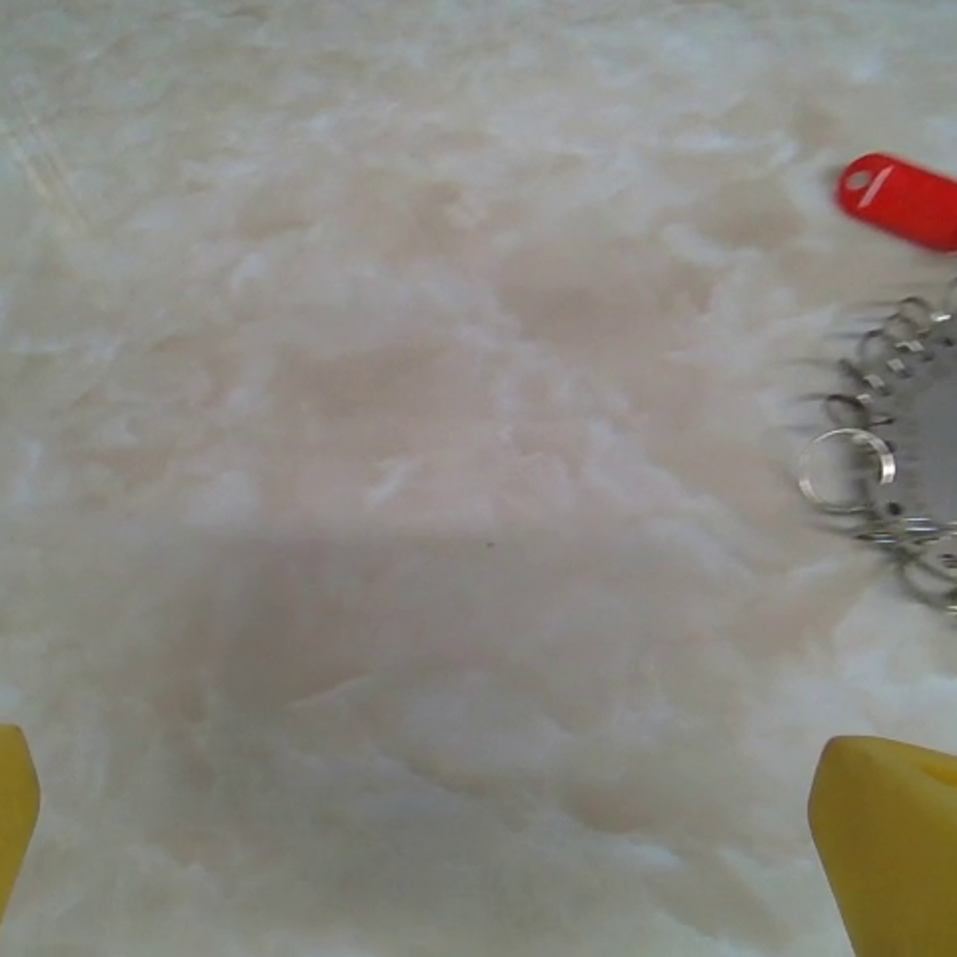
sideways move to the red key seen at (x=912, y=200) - 16.0cm right
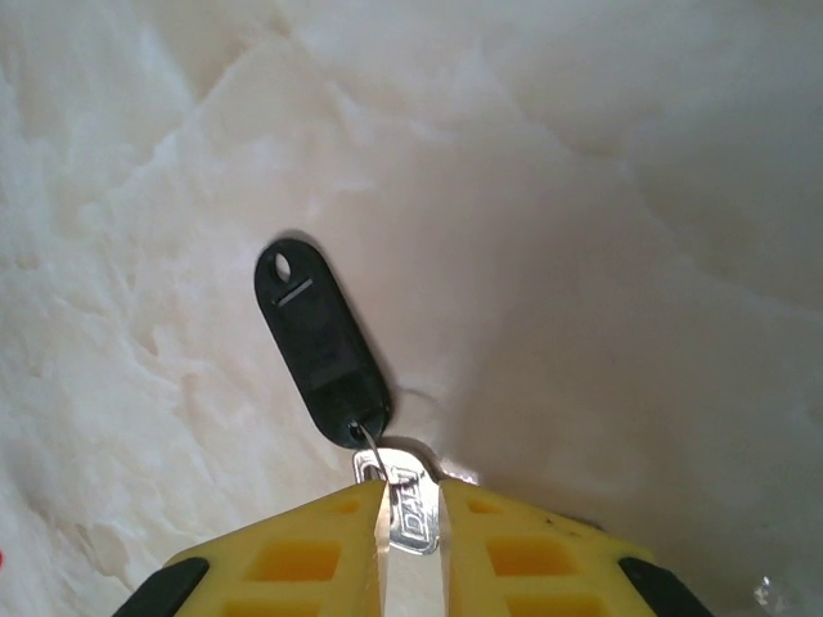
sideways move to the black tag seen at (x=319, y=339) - 2.0cm left
